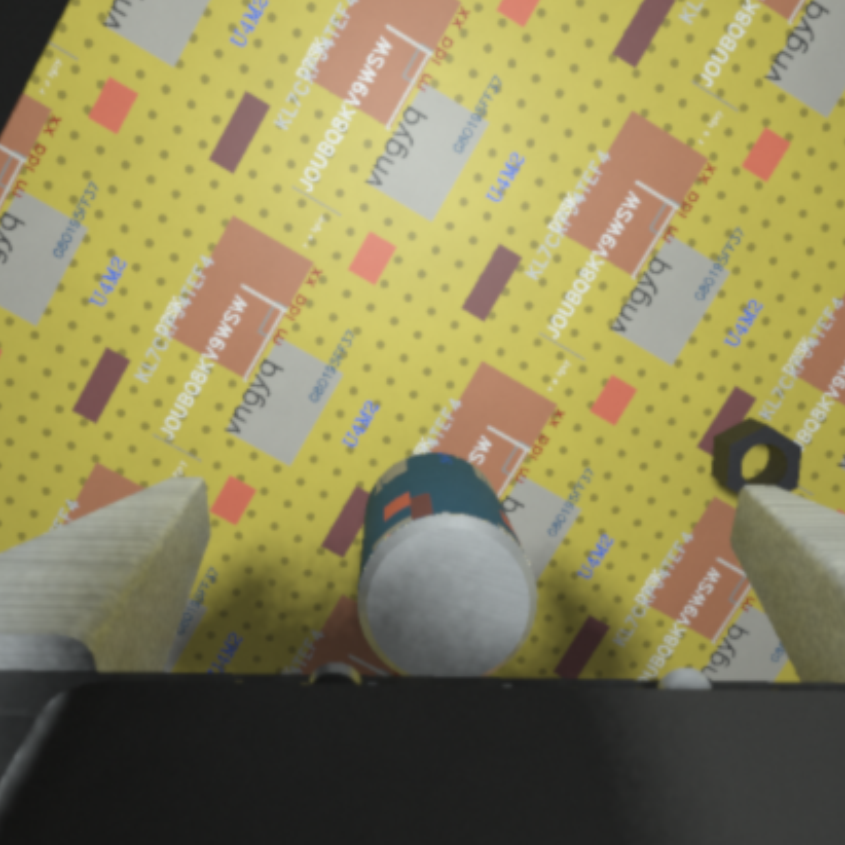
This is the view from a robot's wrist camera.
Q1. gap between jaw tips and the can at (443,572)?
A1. 0.192 meters.

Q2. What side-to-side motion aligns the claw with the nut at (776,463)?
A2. 0.185 meters to the right.

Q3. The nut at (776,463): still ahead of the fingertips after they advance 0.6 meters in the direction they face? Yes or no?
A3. No.

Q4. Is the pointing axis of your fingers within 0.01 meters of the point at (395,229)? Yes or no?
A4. No.

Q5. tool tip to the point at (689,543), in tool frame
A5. 0.144 meters to the right, 0.185 meters down, 0.250 meters forward.

